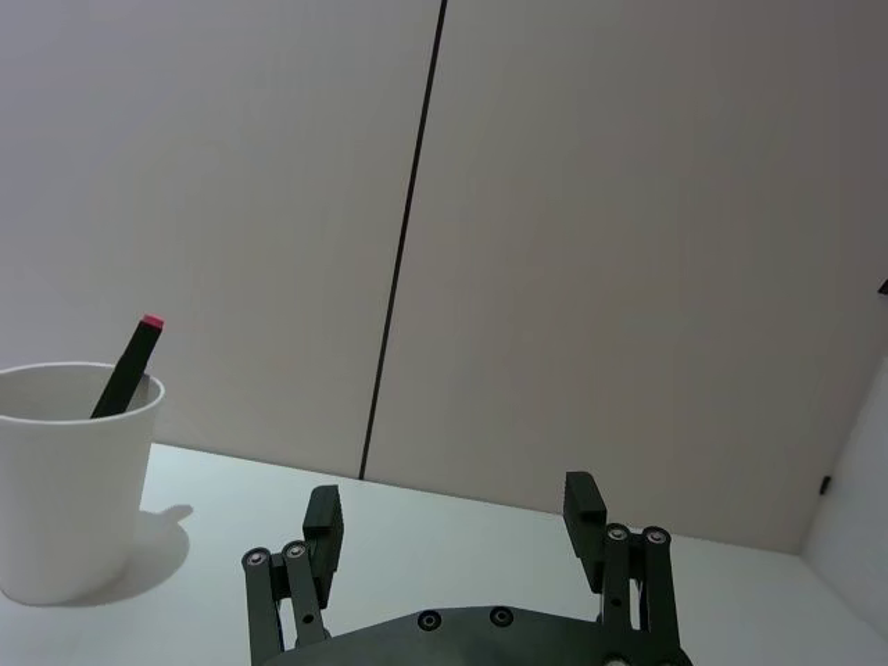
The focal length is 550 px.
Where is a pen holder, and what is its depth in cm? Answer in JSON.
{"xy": [70, 479], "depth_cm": 27.7}
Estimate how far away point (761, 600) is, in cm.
43.3
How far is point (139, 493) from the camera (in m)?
0.323
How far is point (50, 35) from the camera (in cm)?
38.9
